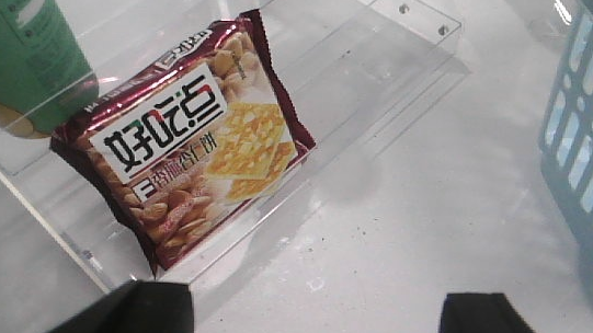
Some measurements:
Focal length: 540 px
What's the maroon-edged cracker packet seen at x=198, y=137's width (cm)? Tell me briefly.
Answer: 13.5 centimeters
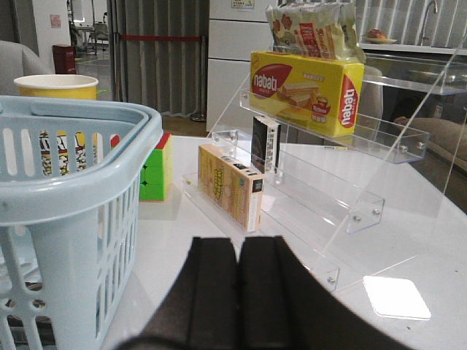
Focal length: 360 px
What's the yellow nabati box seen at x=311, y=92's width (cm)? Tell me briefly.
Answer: 9.0 centimeters
